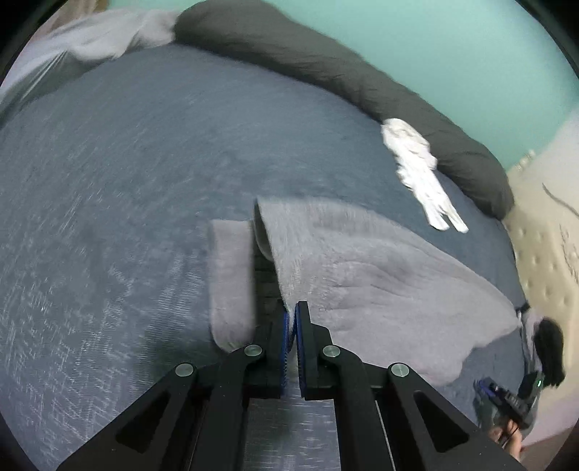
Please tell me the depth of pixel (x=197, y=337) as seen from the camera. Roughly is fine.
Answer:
In this image, the depth of pixel (x=197, y=337) is roughly 16 cm.
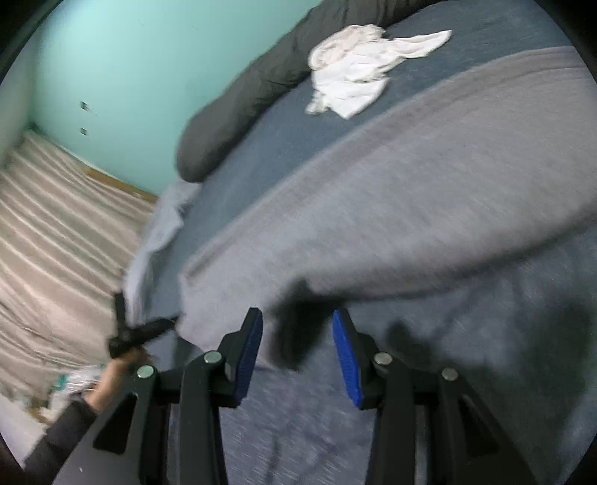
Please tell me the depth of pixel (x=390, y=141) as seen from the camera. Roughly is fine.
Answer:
In this image, the depth of pixel (x=390, y=141) is roughly 18 cm.
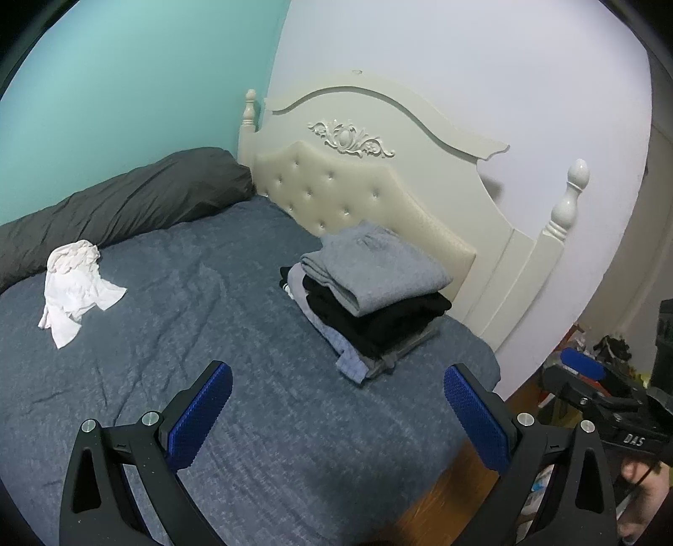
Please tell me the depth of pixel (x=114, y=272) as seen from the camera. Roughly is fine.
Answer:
In this image, the depth of pixel (x=114, y=272) is roughly 62 cm.
